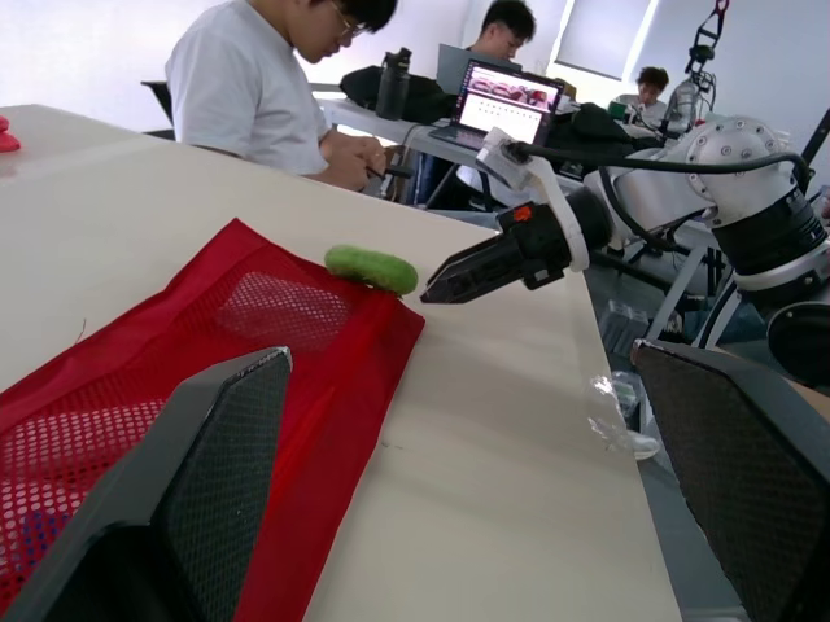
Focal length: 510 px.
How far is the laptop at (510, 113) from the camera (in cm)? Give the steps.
True span ≈ 28.6 cm
Edges: (456, 100), (551, 123)
Apparent span = √((551 − 456)² + (123 − 100)²) = 98 px
Depth = focal length × true span ÷ apparent span = 510 × 28.6 ÷ 98 = 148.8 cm
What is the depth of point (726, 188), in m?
0.340
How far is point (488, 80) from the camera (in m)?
1.442
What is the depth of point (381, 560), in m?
0.226
